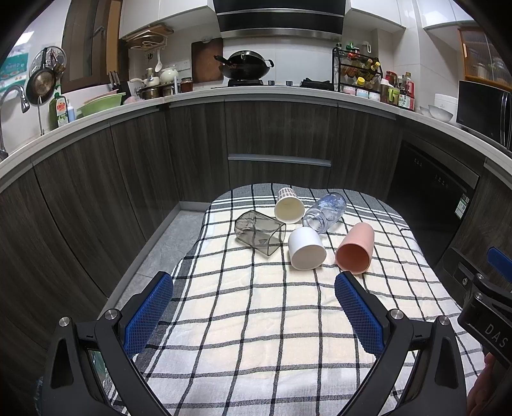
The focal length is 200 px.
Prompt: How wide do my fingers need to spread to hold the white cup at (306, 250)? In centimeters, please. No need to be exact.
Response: about 6 centimeters

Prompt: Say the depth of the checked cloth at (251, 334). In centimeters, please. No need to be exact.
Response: about 26 centimeters

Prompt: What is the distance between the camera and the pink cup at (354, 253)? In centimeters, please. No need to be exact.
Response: about 36 centimeters

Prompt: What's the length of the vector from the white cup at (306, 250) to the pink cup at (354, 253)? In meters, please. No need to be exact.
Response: about 0.12 meters

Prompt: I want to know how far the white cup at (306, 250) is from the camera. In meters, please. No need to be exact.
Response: about 0.33 meters

